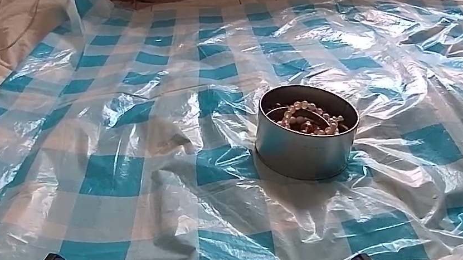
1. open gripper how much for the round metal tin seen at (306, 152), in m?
Approx. 0.090 metres.
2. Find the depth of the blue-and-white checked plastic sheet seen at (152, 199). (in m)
Approx. 0.293 metres.
